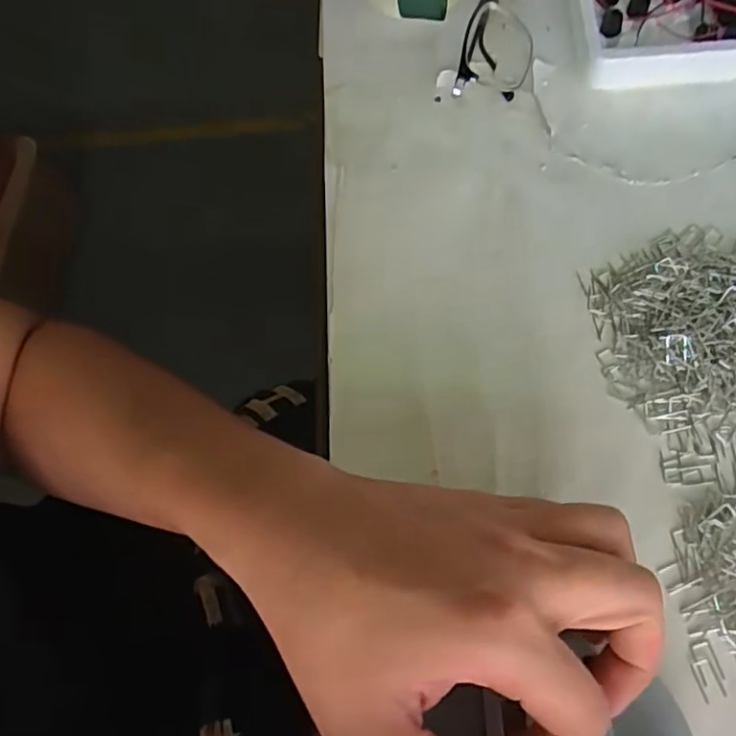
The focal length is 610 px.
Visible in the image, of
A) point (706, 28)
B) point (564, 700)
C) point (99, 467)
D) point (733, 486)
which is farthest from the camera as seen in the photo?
point (706, 28)

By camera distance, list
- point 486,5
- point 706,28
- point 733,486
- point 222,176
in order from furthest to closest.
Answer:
point 222,176
point 486,5
point 706,28
point 733,486

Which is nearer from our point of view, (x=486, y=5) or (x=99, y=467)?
(x=99, y=467)

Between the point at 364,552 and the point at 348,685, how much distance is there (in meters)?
0.04

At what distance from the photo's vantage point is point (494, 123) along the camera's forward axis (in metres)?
0.35

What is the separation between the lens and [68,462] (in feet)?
0.98

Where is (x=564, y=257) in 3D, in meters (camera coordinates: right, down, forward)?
(0.101, -0.057, 0.306)

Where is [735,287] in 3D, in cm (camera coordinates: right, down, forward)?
(17.6, -3.9, 27.9)

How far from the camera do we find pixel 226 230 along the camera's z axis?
1.33 meters

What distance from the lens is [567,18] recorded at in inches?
14.12

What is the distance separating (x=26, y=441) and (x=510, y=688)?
24.6 centimetres

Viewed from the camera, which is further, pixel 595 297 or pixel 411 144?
pixel 411 144

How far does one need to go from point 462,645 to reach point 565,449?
4.94 inches

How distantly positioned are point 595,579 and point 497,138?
0.25 meters

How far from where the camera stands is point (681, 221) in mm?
308

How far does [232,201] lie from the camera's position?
1304 millimetres

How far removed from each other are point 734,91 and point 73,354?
1.251ft

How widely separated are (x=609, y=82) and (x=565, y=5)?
0.07 meters

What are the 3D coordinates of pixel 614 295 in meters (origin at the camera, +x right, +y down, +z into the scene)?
(0.123, -0.036, 0.294)

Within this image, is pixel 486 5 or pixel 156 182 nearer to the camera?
pixel 486 5

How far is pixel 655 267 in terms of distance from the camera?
11.58 inches

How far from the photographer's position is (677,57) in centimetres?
31.9

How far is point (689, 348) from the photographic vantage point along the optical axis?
27.3 centimetres
